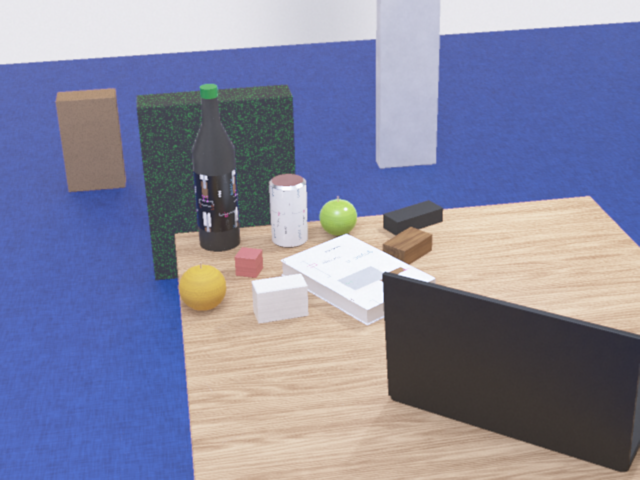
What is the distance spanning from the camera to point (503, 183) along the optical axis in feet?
14.20

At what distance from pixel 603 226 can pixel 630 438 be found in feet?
2.40

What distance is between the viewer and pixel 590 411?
1.27 meters

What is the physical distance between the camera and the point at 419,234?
1.83 m

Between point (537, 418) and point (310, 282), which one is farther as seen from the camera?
point (310, 282)

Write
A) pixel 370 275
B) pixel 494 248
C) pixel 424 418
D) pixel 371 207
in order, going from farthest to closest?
pixel 371 207 → pixel 494 248 → pixel 370 275 → pixel 424 418

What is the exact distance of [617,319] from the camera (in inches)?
63.88

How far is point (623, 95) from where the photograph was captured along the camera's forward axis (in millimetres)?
5298

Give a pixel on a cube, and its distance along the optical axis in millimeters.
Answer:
[249,262], 1759 millimeters

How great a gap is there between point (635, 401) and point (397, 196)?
3031 mm

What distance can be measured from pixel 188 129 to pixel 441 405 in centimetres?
217.7

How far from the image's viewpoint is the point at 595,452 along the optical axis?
4.252 feet

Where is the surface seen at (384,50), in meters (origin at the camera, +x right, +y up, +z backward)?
(0.269, 0.789, -4.260)

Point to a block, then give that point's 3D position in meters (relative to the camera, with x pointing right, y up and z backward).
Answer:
[409, 245], at (0.157, -0.010, -1.795)

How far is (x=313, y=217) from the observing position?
4070mm

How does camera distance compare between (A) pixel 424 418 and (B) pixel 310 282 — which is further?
(B) pixel 310 282

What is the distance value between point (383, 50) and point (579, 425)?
3144 millimetres

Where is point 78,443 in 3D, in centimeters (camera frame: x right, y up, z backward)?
(-66.4, -56.0, -281.4)

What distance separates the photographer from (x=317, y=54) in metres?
6.08
